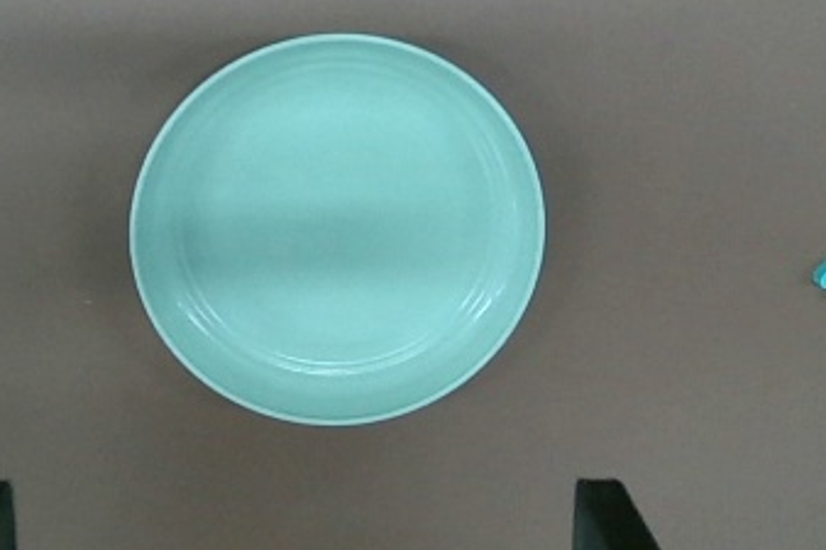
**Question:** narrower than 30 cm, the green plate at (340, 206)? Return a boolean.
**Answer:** True

